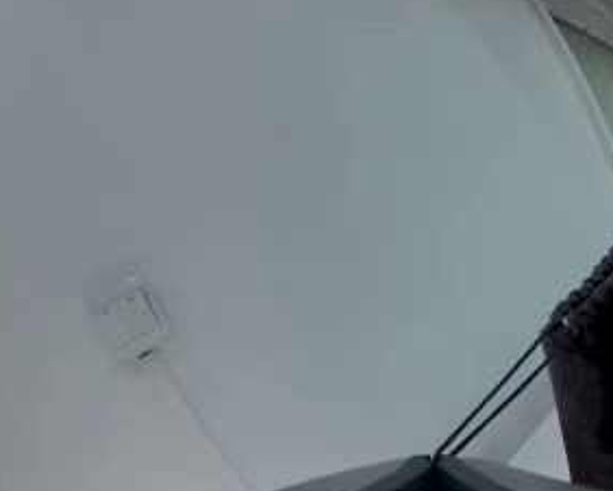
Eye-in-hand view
> Point to the drawstring, then give the depth in cm.
(488, 398), 55.3 cm
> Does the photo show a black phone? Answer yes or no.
No.
